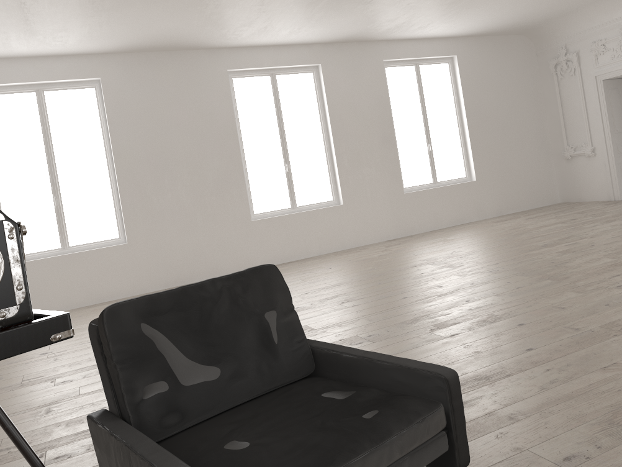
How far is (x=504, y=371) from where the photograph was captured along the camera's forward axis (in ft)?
11.0

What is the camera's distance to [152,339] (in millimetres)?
2049

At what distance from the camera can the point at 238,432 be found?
6.12 ft

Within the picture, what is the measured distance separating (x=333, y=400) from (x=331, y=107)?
28.0 ft

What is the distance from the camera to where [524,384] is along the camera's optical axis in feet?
10.2

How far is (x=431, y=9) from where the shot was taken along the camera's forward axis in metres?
8.75

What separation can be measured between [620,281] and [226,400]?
13.7 feet

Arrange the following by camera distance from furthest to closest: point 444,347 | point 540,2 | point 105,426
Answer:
point 540,2
point 444,347
point 105,426

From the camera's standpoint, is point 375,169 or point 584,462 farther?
point 375,169

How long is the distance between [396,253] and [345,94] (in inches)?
130

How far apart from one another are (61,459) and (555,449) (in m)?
2.55

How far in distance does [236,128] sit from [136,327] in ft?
24.9

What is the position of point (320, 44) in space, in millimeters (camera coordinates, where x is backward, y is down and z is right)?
(-9887, -3484, 177)

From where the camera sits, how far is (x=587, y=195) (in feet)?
38.0

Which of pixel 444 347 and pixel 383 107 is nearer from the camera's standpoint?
pixel 444 347

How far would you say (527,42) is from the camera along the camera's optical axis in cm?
1184

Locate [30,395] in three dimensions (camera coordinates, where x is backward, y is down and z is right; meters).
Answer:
(-4.42, 1.26, -2.20)

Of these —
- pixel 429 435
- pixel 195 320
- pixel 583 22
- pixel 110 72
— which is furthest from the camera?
pixel 583 22

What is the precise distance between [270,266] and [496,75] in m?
10.5

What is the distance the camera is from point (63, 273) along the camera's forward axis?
8.31 m

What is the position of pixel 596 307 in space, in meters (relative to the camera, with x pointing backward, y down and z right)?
(-4.27, 0.57, 2.20)

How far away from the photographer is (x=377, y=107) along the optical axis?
1038cm

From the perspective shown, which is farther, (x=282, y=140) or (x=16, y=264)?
(x=282, y=140)
